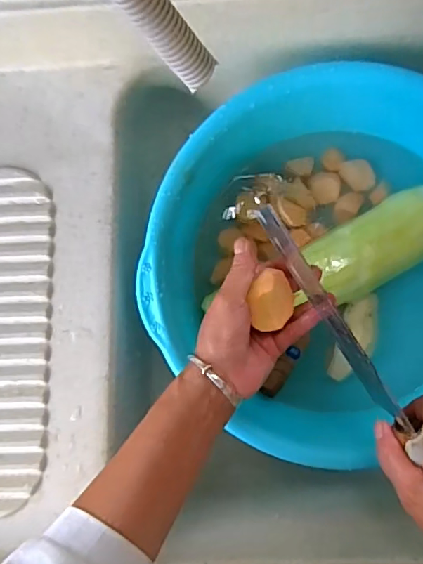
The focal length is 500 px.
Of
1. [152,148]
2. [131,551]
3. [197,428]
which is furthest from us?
[152,148]

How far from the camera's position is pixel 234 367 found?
1.221ft

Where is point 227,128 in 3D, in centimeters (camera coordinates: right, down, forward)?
(1.6, -14.1, 46.6)

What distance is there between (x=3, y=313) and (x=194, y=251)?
191 mm

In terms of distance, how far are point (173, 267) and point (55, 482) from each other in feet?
0.71

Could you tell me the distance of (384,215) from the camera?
50.5 cm

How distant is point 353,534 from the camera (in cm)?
40.9

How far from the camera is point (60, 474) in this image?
0.44m

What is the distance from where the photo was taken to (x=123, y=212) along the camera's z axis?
1.608 ft

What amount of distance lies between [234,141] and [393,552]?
40.0cm

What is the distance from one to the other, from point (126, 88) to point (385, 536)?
0.47 meters

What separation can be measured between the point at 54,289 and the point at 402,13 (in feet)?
1.28

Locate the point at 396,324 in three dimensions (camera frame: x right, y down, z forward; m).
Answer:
(0.203, 0.047, 0.532)

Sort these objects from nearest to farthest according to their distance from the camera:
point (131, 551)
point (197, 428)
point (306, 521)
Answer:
point (131, 551) → point (197, 428) → point (306, 521)

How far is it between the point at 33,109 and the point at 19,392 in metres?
0.27

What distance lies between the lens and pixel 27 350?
462mm

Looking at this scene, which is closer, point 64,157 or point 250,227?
point 64,157

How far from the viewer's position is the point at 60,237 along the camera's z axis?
482 millimetres

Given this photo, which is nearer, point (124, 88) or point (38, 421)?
point (38, 421)

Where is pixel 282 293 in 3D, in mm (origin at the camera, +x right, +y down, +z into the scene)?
(58, 10, 399)

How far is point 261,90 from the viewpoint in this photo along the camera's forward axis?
45.8 centimetres

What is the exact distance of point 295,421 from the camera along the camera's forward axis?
1.617 feet

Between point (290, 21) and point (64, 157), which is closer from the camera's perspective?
point (290, 21)
